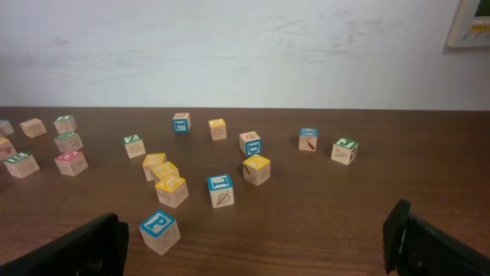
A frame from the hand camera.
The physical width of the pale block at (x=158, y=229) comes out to 0.04 m.
